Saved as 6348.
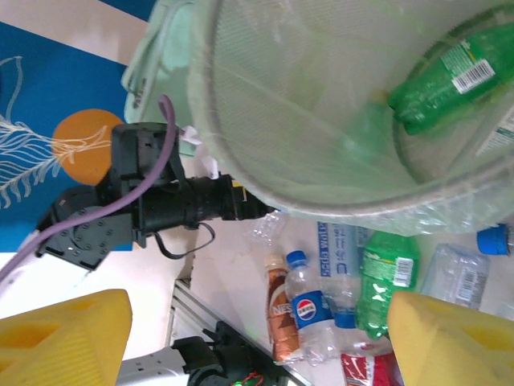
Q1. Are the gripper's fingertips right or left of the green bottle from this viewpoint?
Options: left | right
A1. left

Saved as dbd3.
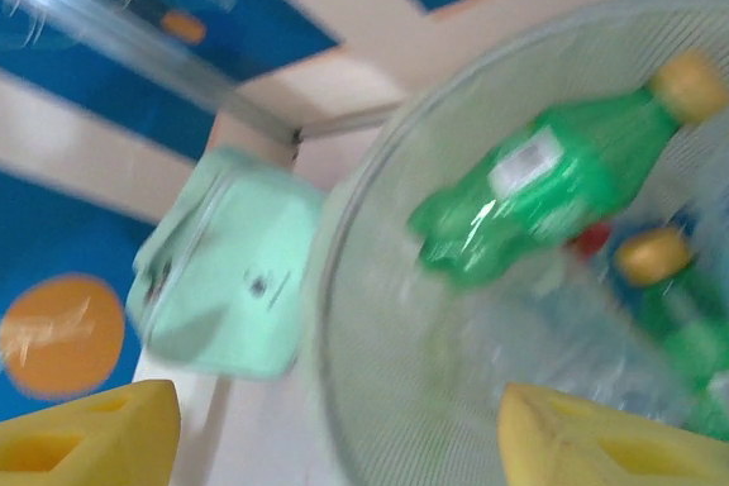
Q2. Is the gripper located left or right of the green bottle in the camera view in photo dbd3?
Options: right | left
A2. left

